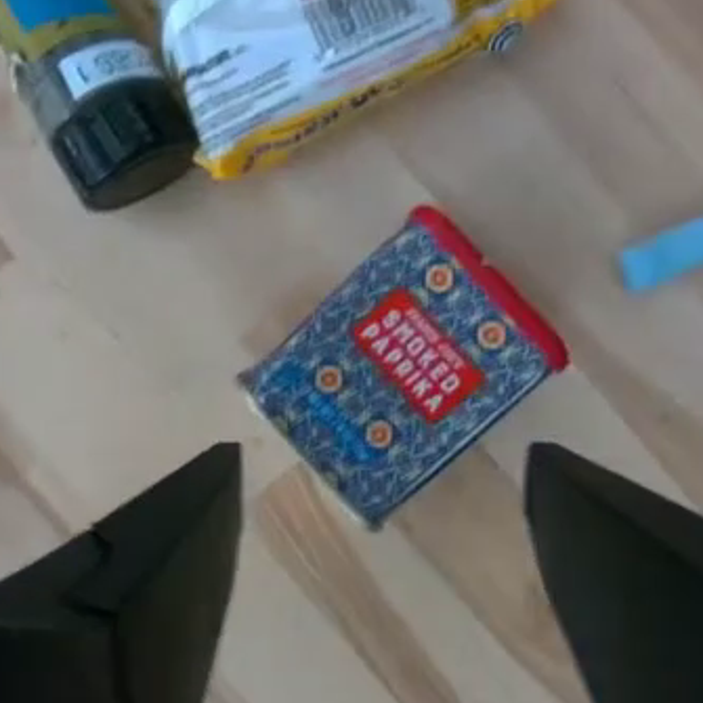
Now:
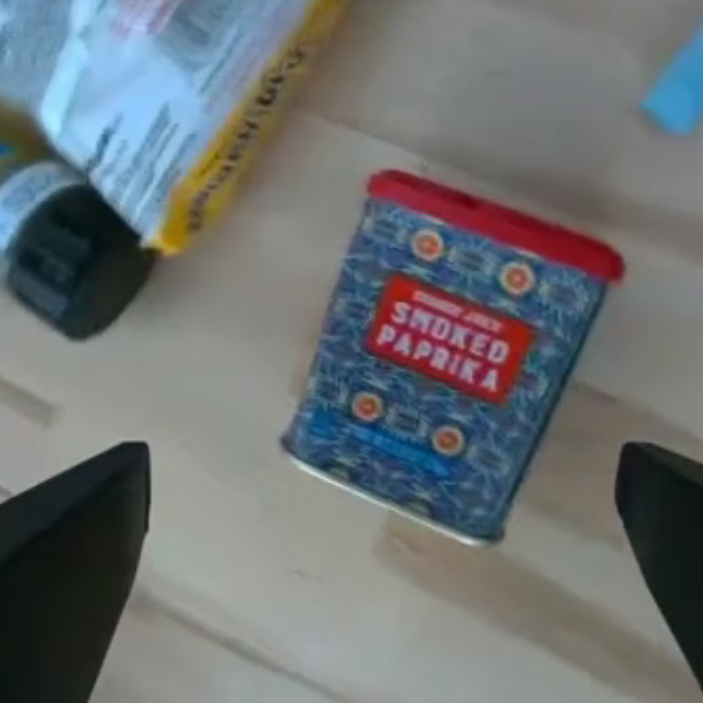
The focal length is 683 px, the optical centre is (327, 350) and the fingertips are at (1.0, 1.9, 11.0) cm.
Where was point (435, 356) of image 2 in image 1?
[401, 365]
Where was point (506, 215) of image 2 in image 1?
[506, 286]
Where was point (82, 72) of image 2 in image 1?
out of view
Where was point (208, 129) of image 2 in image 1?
[311, 100]
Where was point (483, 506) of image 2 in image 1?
[382, 497]
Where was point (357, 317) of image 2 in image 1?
[355, 307]
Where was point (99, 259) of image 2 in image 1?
[152, 151]
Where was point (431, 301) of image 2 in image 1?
[419, 321]
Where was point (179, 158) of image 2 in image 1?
[276, 109]
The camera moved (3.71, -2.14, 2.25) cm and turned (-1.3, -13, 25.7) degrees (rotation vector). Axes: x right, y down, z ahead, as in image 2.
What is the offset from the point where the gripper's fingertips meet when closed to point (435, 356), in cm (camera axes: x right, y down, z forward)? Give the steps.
Same point in image 1: (401, 365)
Lens distortion: small
Corrected for the turn = (401, 365) rotated by (1.3, 13, -25.7) degrees = (555, 279)
Parallax in x = 555 - 435 = 120 px
Pixels from centre = 555 - 327 = 228 px
Depth = (focal length * move right - pixels from centre * move ahead) / parallax = (683 * 3.71 - 228 * 2.25) / 120 = (2533.93 - 513) / 120 = 2020.93 / 120 = 16.8 cm
Right of the camera = (x - centre x) * depth / focal length = (435 - 327) * 16.8 / 683 = 2.7 cm
Down from the camera = (y - centre y) * depth / focal length = (356 - 350) * 16.8 / 683 = 0.1 cm
Offset = (right, down, depth) - fingertips = (2.7, 0.1, 16.8) - (1.0, 1.9, 11.0) = (1.7, -1.8, 5.8) cm
Would closing now pinch that exact spot? no
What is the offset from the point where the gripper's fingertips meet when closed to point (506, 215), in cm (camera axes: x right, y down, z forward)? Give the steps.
Same point in image 1: (506, 286)
Lens distortion: small
Corrected for the turn = (506, 286) rotated by (1.3, 13, -25.7) degrees = (626, 151)
Parallax in x = 626 - 506 = 120 px
Pixels from centre = 626 - 327 = 299 px
Depth = (focal length * move right - pixels from centre * move ahead) / parallax = (683 * 3.71 - 299 * 2.25) / 120 = (2533.93 - 672.75) / 120 = 1861.18 / 120 = 15.5 cm
Right of the camera = (x - centre x) * depth / focal length = (506 - 327) * 15.5 / 683 = 4.1 cm
Down from the camera = (y - centre y) * depth / focal length = (215 - 350) * 15.5 / 683 = -3.1 cm
Offset = (right, down, depth) - fingertips = (4.1, -3.1, 15.5) - (1.0, 1.9, 11.0) = (3.1, -5.0, 4.5) cm
Would closing now pinch that exact spot? no
